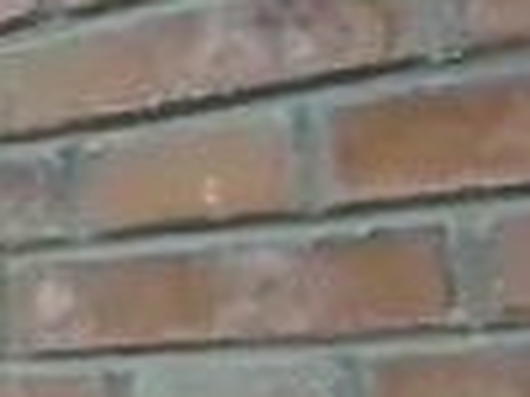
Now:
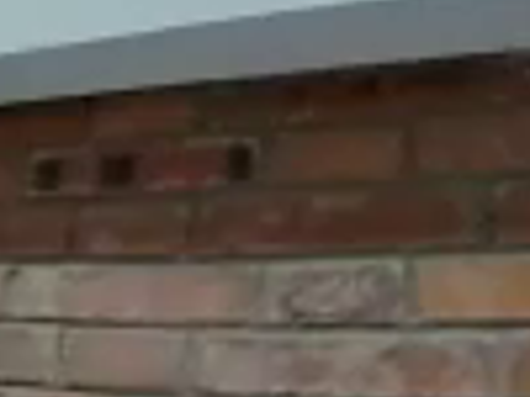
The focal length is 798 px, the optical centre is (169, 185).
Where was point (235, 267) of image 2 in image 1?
out of view
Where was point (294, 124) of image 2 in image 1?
out of view
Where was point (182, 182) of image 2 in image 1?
out of view
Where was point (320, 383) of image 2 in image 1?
out of view
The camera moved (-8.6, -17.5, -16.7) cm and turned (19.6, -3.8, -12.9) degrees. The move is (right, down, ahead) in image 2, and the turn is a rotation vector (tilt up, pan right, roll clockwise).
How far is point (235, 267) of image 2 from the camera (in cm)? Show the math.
Match in image 1: out of view, so can't triangulate
Depth ~ 64.5 cm
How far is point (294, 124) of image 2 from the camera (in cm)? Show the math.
Match in image 1: out of view, so can't triangulate
Depth ~ 66.6 cm
